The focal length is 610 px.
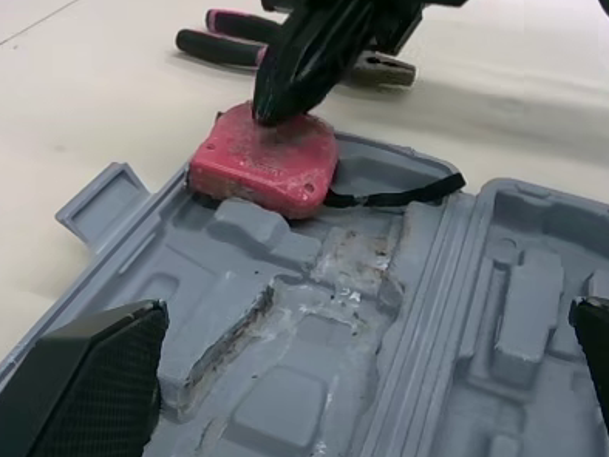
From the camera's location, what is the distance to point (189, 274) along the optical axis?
24.7cm

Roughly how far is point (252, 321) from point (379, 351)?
1.97 inches

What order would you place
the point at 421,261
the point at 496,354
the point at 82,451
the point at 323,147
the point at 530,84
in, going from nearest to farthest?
the point at 82,451, the point at 496,354, the point at 421,261, the point at 323,147, the point at 530,84

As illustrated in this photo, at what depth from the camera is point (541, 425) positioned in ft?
0.646

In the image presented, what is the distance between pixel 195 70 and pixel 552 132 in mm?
228

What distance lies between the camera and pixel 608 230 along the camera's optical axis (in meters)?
0.270

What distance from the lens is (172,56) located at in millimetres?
417

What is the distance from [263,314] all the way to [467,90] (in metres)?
0.239

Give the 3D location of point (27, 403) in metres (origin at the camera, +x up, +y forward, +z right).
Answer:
(-0.019, 0.066, -0.030)

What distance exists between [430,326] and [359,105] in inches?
7.60

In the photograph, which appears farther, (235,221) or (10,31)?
(10,31)

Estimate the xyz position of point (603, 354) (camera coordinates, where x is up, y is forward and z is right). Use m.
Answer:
(-0.019, 0.092, 0.046)

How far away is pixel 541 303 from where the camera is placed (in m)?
0.231

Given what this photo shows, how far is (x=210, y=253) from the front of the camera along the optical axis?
10.09 inches

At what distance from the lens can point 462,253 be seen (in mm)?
249

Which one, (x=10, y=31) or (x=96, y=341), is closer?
(x=96, y=341)

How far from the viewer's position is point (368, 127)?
36.1cm

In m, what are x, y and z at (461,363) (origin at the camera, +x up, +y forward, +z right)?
(-0.048, 0.213, 0.055)

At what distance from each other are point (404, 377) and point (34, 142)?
24.1cm

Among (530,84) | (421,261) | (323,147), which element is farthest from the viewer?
(530,84)

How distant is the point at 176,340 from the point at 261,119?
10.1 centimetres

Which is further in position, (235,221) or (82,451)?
(235,221)

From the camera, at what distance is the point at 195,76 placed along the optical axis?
1.301 feet
